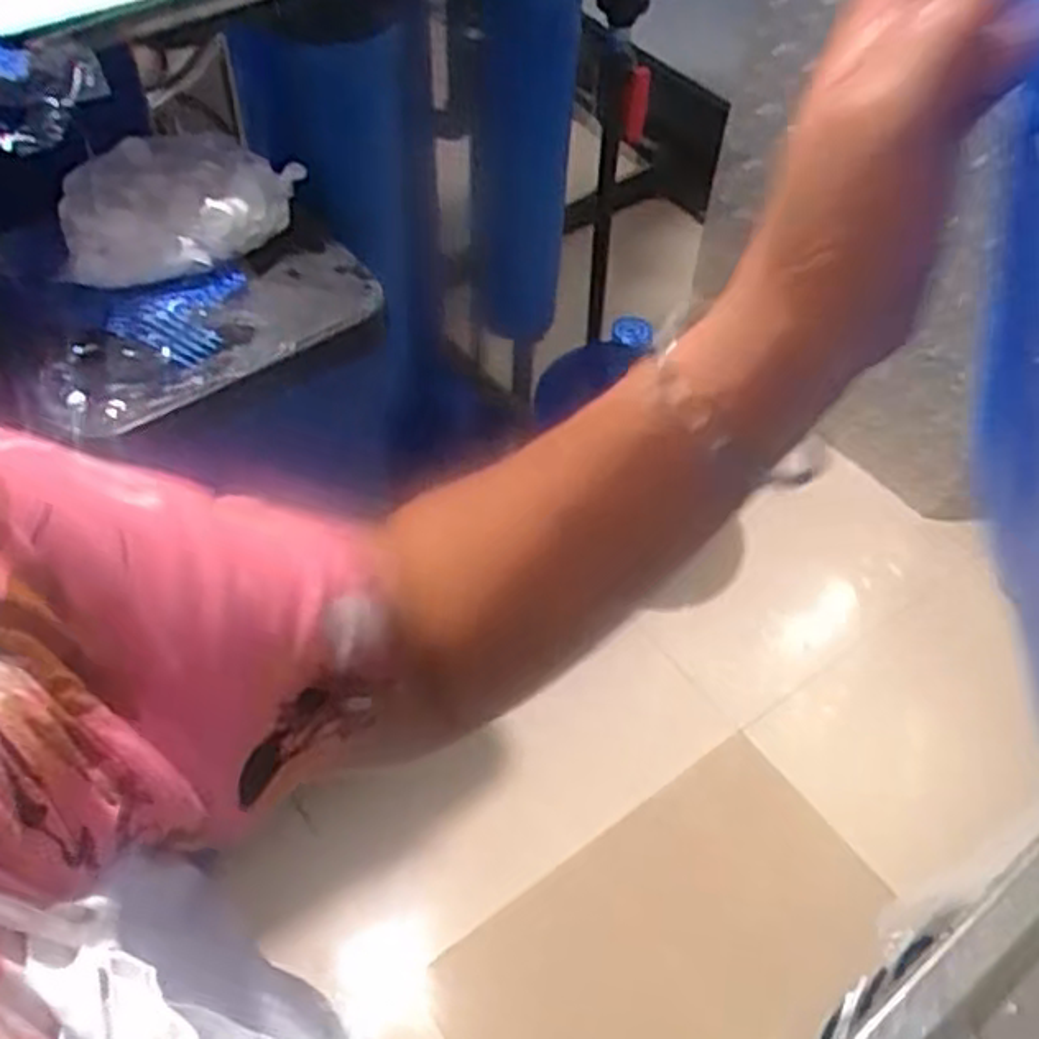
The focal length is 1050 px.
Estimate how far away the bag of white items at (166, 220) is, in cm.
100.7
